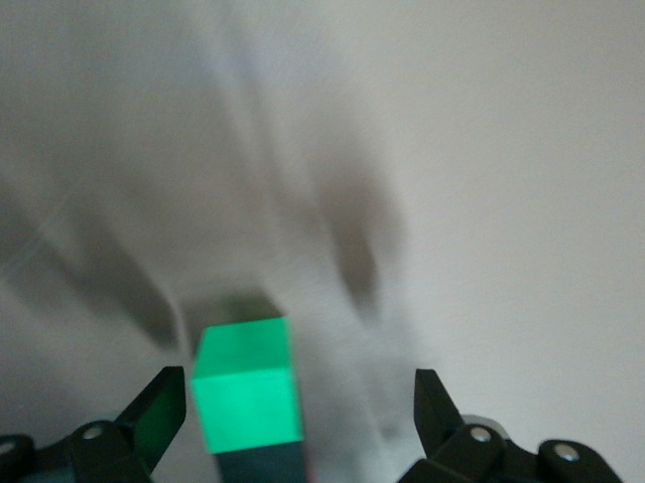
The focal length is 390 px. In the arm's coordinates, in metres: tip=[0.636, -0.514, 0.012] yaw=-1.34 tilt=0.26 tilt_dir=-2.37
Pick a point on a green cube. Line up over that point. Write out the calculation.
Green cube: pixel (247, 387)
Where the gripper would land: (298, 372)
Error right in the image ≈ -0.019 m
Error up in the image ≈ 0.024 m (as if seen from straight overhead; perspective puts the point's pixel below the landing spot)
Image right, in the arm's axes = (cos(yaw), sin(yaw)) = (cos(-1.34), sin(-1.34)) = (0.229, -0.973)
Image up, in the arm's axes = (-sin(yaw), cos(yaw)) = (0.973, 0.229)
Move = error right * image right + error up * image up = -0.019 * (0.229, -0.973) + 0.024 * (0.973, 0.229) = (0.019, 0.024) m
Goal = tip + move = (0.636, -0.514) + (0.019, 0.024) = (0.655, -0.490) m
Distance to move = sqrt(0.019^2 + 0.024^2) = 0.031 m
Lined up before the move (within 0.02 m)? 0.031 >= 0.02, so no
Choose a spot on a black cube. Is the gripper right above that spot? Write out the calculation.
Black cube: pixel (263, 465)
Where the gripper would land: (298, 372)
Error right in the image ≈ -0.017 m
Error up in the image ≈ -0.014 m
Image right, in the arm's axes = (cos(yaw), sin(yaw)) = (cos(-1.34), sin(-1.34)) = (0.229, -0.973)
Image up, in the arm's axes = (-sin(yaw), cos(yaw)) = (0.973, 0.229)
Move = error right * image right + error up * image up = -0.017 * (0.229, -0.973) + (-0.014) * (0.973, 0.229) = (-0.018, 0.013) m
Goal = tip + move = (0.636, -0.514) + (-0.018, 0.013) = (0.618, -0.501) m
Distance to move = sqrt((-0.018)^2 + 0.013^2) = 0.022 m
Lined up (within 0.02 m)? 0.022 >= 0.02, so no
